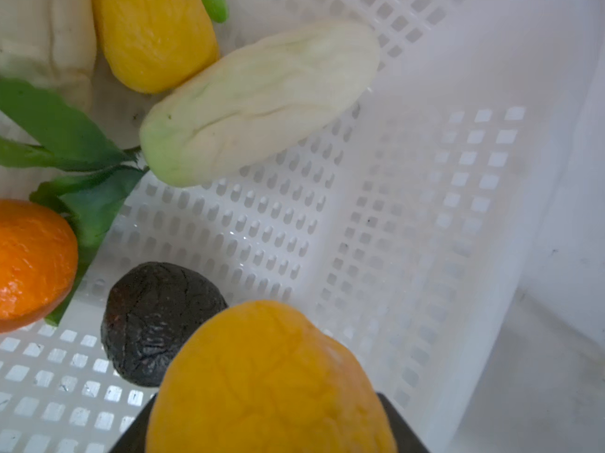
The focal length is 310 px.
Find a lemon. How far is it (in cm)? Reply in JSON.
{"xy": [268, 433], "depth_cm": 5.7}
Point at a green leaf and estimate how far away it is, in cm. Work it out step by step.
Position in the image: (57, 125)
Edges: (43, 145), (71, 106)
Apparent size = sqrt((71 - 43)^2 + (145 - 106)^2) = 48 px
True size ≈ 1.8 cm
Distance from the camera = focal length * true size / apparent size = 310 * 1.8 / 48 = 11.6 cm
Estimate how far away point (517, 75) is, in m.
0.136
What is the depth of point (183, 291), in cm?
15.4
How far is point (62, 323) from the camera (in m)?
0.187
